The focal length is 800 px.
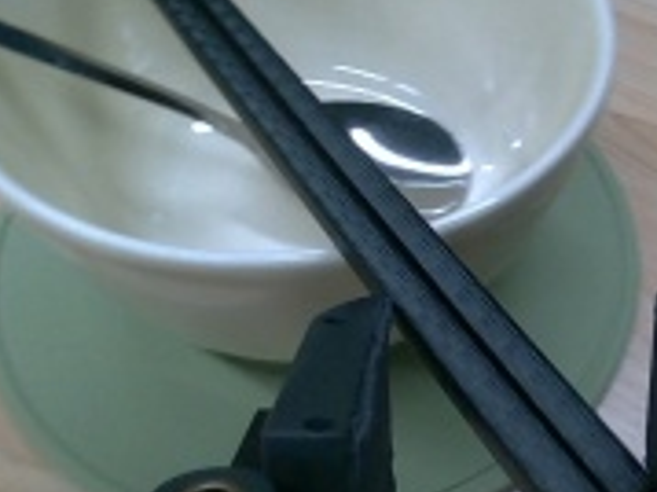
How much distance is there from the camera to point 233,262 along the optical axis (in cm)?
12.0

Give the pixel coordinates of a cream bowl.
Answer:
(133, 229)

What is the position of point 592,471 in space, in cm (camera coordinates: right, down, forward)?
(2.7, 2.3, 7.8)

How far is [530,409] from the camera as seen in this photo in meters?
0.083

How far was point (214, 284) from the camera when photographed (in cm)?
12.6

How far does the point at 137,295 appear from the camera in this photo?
0.140 meters

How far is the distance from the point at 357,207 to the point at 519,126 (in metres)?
0.090

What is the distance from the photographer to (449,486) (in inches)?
6.48

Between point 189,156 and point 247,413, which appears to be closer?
point 247,413

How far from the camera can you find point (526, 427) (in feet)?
0.270

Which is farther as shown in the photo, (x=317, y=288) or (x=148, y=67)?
(x=148, y=67)

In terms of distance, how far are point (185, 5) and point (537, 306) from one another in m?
0.103

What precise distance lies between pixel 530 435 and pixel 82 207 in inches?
4.93

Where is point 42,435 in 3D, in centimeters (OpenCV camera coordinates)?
(-6.0, 4.1, 18.0)

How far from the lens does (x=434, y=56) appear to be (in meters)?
0.202

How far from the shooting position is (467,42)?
7.61 inches

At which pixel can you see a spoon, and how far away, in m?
(401,141), 0.183 m

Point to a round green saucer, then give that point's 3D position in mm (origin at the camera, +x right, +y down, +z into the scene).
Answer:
(100, 394), at (-49, 33, 184)

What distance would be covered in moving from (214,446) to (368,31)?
0.110 meters

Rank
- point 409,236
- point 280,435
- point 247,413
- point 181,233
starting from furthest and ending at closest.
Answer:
point 181,233
point 247,413
point 409,236
point 280,435
